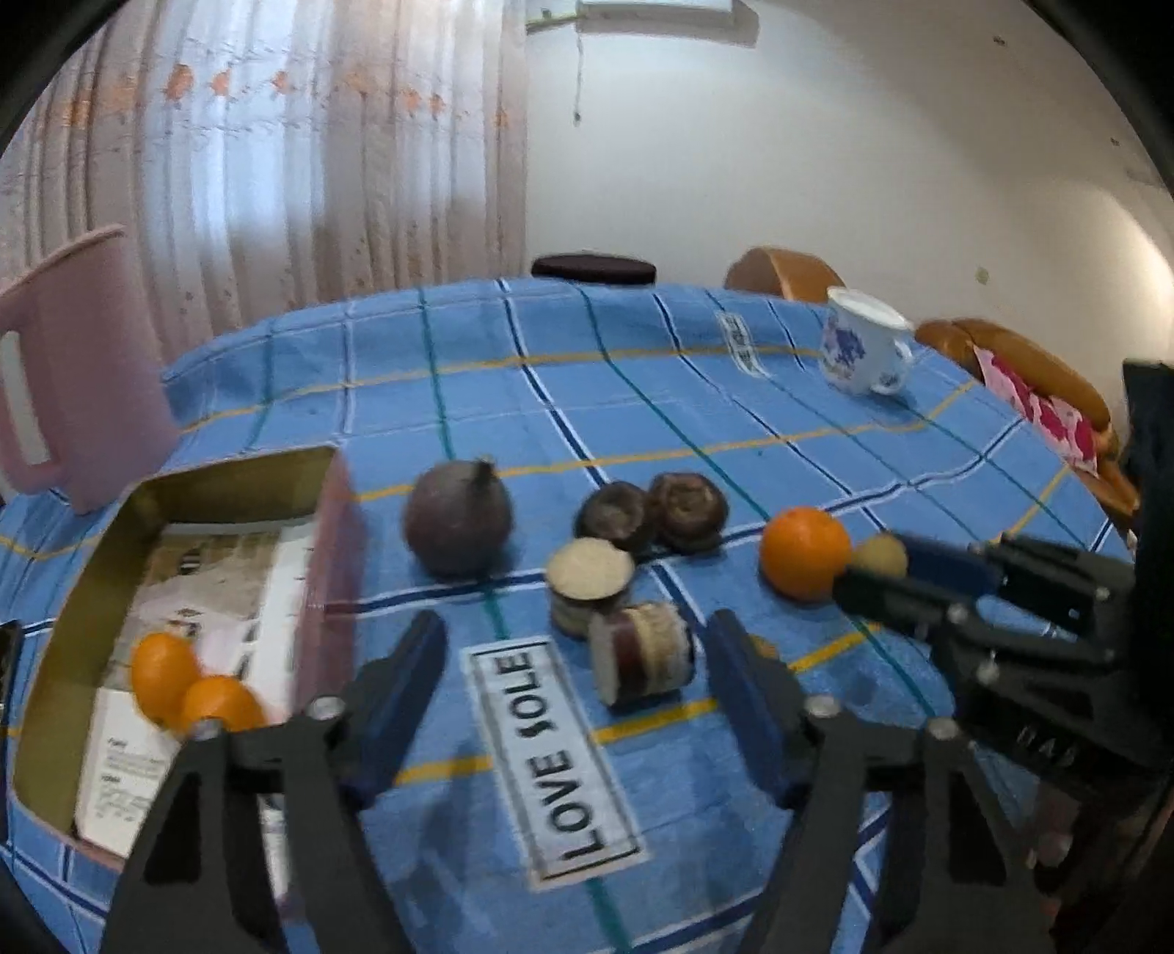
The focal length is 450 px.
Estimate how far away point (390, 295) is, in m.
0.38
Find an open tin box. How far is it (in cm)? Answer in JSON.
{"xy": [221, 478], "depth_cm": 18.4}
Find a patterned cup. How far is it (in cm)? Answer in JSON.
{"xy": [863, 346], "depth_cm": 37.2}
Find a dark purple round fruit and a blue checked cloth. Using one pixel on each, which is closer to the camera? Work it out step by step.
Dark purple round fruit: pixel (459, 518), depth ≈ 17.5 cm
Blue checked cloth: pixel (661, 412), depth ≈ 32.9 cm
Depths: 17.5 < 32.9
Answer: dark purple round fruit
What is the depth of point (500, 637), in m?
0.17
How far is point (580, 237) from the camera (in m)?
2.23
